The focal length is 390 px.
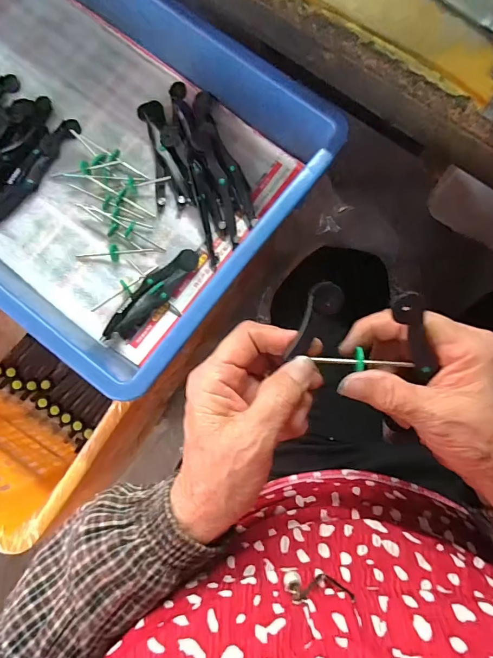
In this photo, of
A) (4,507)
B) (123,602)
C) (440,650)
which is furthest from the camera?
(4,507)

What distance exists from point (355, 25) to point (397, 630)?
0.36 metres

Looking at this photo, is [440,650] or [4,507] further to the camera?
[4,507]

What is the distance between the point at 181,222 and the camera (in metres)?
0.38

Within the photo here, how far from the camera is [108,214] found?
14.17 inches

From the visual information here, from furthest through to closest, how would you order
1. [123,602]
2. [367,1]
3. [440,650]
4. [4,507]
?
[4,507]
[367,1]
[123,602]
[440,650]

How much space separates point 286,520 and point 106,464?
0.19 m

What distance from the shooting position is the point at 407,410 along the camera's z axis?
0.681 feet

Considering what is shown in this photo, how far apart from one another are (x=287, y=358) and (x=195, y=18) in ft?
1.03

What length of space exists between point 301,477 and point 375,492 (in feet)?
0.20

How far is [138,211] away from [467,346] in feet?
1.01

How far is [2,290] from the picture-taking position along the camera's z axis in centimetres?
28.9

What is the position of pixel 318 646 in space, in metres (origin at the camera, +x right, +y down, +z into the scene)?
(0.033, 0.143, 0.174)

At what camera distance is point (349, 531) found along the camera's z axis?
0.25 meters

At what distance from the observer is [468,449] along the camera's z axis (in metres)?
0.20

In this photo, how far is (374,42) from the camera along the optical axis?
261 millimetres

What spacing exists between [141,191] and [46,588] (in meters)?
0.33

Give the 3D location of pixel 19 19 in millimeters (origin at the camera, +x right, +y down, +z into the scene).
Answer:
(-240, -328, 409)

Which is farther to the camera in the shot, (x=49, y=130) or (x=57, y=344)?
(x=49, y=130)

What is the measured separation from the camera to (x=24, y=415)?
1.870ft

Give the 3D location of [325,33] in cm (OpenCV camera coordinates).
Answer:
(5.7, -21.1, 27.6)

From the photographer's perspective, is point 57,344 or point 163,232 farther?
point 163,232

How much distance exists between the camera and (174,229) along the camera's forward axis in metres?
0.38
